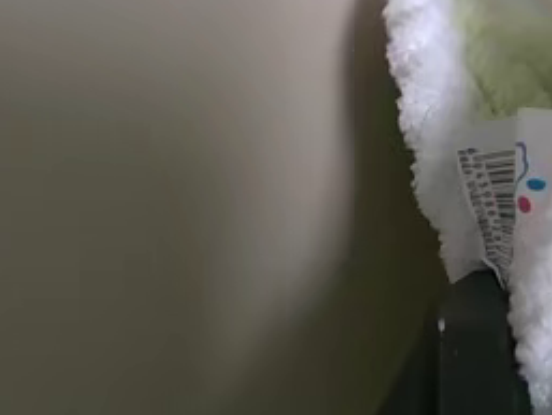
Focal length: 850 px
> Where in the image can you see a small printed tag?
(495, 192)
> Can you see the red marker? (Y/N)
N
